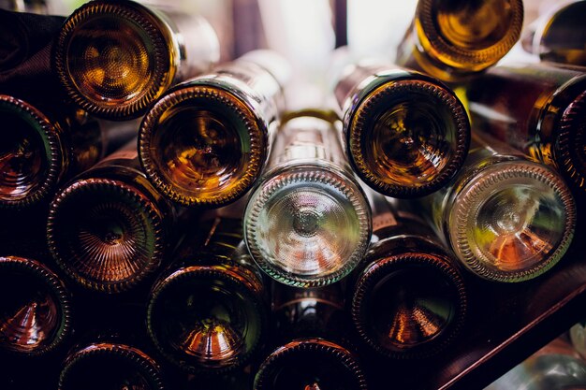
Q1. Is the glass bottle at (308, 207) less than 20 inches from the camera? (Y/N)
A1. Y

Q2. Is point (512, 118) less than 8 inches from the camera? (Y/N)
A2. N

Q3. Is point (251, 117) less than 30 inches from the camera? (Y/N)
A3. Y

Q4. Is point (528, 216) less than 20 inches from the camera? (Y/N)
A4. Y

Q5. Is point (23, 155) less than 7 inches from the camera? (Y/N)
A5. N

